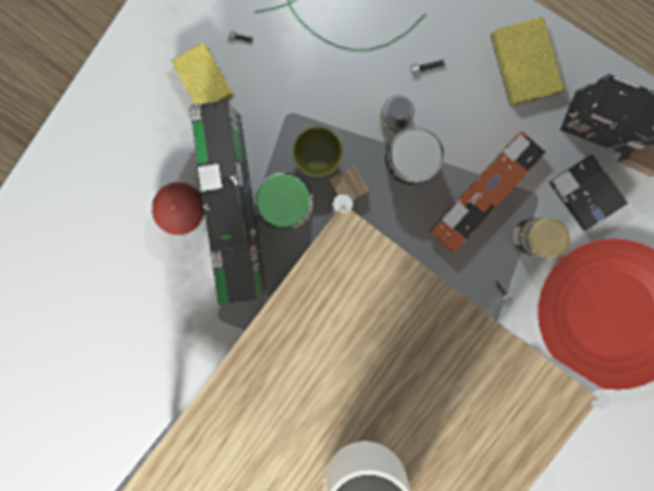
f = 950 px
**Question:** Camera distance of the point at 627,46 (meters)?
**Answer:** Depth: 2.09 m.

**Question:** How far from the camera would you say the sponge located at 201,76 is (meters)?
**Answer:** Maybe 1.38 m.

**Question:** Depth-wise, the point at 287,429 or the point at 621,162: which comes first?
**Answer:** The point at 287,429 is nearer the lens.

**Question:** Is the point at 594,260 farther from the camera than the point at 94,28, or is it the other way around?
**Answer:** I'd go with the point at 94,28.

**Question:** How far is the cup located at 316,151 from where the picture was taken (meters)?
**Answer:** It's about 1.41 m away.

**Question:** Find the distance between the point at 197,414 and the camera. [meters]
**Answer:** It's 0.86 m away.

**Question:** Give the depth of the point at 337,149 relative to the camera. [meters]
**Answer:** Somewhere near 1.37 m.

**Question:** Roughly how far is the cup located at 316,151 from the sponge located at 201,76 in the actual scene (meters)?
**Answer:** Estimated: 0.20 m.

